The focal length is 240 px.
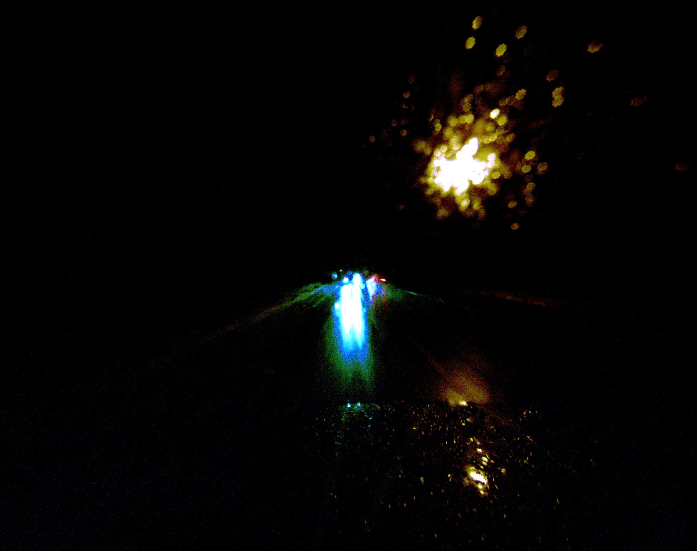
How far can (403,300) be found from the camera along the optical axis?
572 inches

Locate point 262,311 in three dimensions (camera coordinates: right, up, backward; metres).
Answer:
(-3.83, -1.45, -10.73)

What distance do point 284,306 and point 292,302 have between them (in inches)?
80.8

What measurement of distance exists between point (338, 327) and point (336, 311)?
3.37 metres

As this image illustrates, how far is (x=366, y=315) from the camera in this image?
9.93 m

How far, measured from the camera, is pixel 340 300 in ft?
53.8

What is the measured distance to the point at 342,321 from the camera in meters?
9.12

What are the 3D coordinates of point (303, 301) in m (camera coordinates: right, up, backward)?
(-3.00, -1.49, -15.70)

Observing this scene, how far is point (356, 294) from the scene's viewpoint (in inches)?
811

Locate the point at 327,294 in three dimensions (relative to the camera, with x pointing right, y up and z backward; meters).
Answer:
(-1.86, -1.34, -20.40)

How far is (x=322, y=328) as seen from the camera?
26.5 ft

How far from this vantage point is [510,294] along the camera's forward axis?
14306 millimetres

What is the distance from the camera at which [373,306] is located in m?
13.0

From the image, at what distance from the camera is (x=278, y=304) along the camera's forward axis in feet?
42.0
